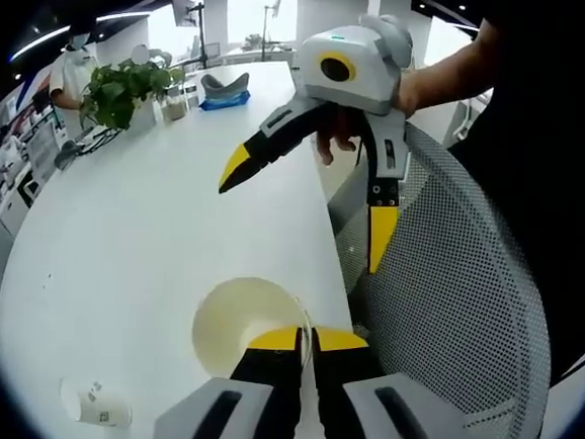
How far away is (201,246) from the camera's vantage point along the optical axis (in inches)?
11.18

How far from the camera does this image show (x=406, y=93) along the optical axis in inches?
7.09

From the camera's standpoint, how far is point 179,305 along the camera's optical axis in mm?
225

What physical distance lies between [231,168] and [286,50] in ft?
11.230

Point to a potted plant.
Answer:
[128,86]

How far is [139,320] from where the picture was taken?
0.204 m

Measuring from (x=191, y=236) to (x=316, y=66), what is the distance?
273 mm

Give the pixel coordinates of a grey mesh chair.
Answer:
[451,287]

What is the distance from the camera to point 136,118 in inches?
20.68

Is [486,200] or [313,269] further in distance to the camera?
[313,269]

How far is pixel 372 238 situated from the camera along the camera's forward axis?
0.139 m

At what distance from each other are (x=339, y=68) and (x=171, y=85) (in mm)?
684

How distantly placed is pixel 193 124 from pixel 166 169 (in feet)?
0.768

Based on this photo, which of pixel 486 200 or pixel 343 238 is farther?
pixel 343 238

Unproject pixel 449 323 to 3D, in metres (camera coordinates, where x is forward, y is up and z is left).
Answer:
(0.160, -0.109, -0.165)

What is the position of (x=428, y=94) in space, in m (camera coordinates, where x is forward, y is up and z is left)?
(0.191, 0.157, -0.165)

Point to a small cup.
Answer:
(97, 404)

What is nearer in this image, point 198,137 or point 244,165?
point 244,165

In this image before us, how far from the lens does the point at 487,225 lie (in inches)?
5.32

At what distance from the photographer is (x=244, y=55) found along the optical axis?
2.517 metres
